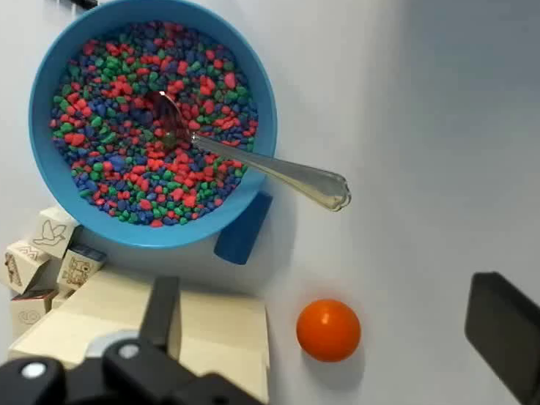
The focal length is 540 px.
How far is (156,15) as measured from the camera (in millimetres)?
386

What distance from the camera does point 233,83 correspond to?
1.313ft

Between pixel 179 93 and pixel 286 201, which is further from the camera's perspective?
pixel 286 201

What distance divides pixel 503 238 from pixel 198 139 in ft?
0.879

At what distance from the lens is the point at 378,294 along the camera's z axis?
18.50 inches

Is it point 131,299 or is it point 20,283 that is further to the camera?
point 20,283

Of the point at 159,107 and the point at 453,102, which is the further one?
the point at 453,102

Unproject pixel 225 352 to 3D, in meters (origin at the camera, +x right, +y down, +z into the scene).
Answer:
(-0.028, 0.094, 0.331)

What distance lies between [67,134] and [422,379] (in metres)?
0.365

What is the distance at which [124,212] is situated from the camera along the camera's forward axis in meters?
0.411

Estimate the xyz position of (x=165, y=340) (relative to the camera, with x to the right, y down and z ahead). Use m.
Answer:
(-0.024, 0.032, 0.123)

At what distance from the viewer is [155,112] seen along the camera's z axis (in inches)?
16.46

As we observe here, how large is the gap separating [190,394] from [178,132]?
34.4 centimetres

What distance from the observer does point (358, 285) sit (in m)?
0.468

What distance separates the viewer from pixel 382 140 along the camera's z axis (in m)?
0.452

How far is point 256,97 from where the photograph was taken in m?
0.400

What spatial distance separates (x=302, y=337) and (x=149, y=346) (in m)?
0.341

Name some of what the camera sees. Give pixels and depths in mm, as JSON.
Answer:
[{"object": "cereal", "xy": [110, 163], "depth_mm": 408}, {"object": "blue bowl", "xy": [42, 120], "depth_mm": 391}, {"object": "spoon", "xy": [267, 165], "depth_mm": 357}]
